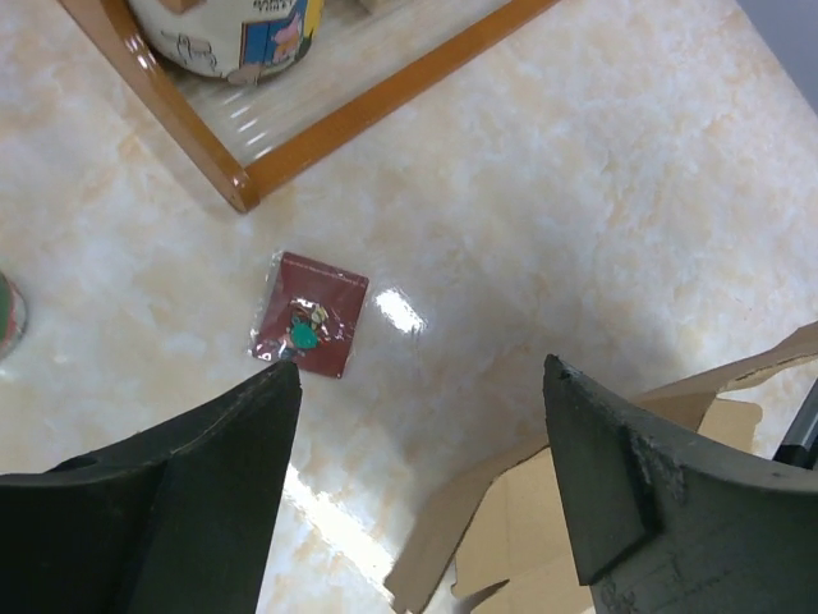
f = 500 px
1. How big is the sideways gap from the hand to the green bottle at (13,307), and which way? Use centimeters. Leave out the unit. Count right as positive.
-20.4
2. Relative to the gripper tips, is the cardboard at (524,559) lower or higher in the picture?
lower
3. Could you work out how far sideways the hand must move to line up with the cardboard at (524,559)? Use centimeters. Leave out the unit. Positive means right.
+7.6
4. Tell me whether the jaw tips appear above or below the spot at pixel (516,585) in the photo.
above
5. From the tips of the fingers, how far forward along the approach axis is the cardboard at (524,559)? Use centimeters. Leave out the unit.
0.9
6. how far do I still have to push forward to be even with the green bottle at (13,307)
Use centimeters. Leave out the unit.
7.6
